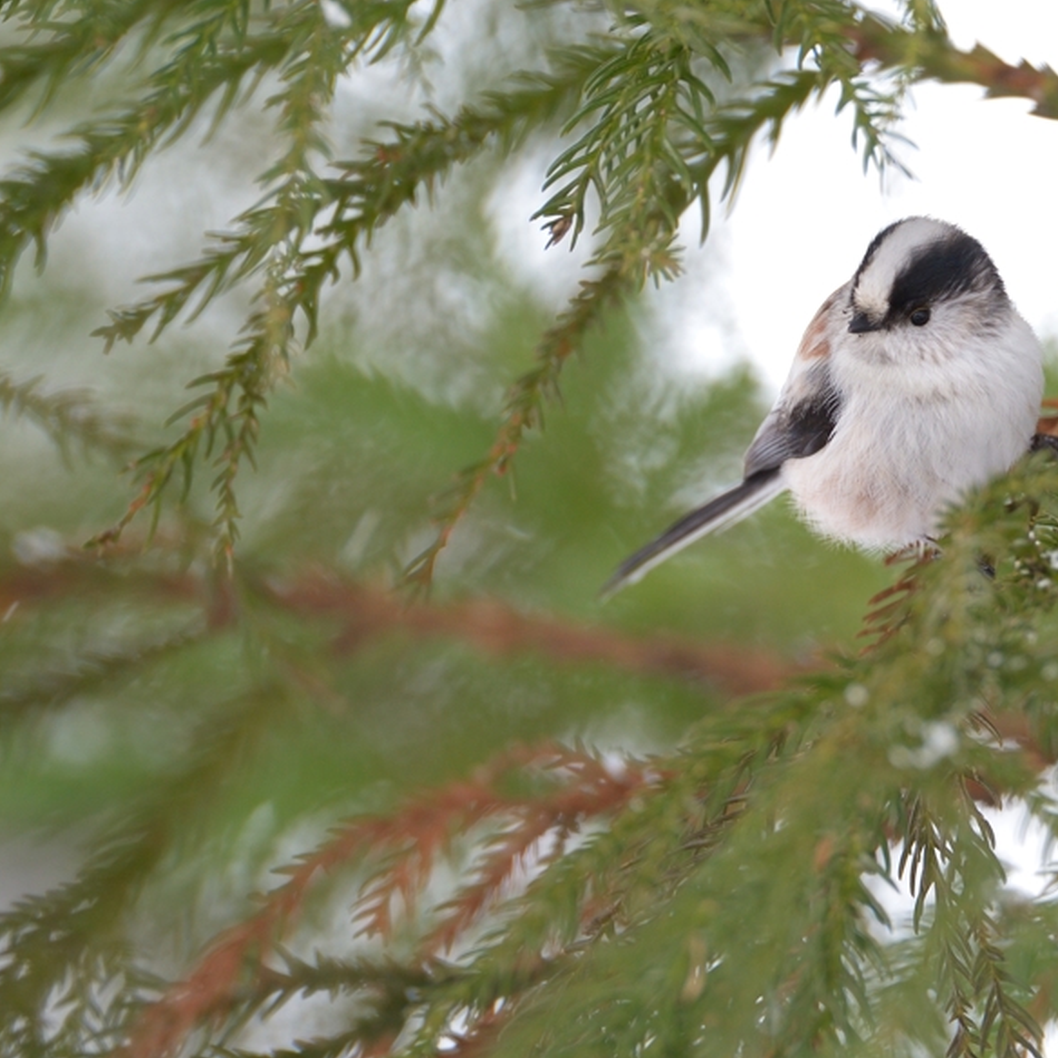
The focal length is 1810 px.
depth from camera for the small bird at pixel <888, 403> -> 30.3 centimeters.
